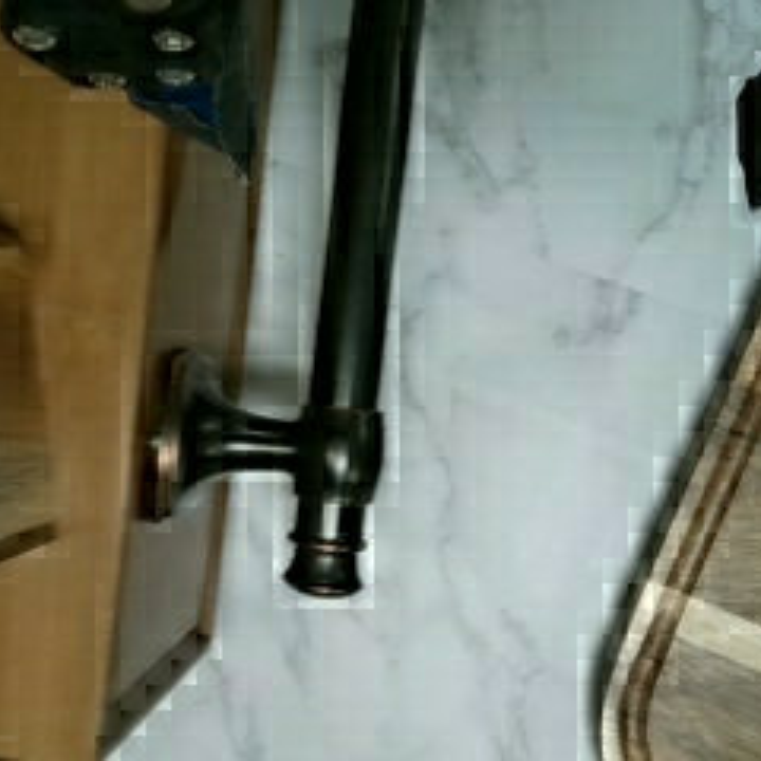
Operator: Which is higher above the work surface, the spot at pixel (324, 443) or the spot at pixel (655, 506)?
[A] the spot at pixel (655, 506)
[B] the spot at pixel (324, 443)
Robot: [B]
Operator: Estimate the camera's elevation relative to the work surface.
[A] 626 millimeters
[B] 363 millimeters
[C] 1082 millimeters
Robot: [B]
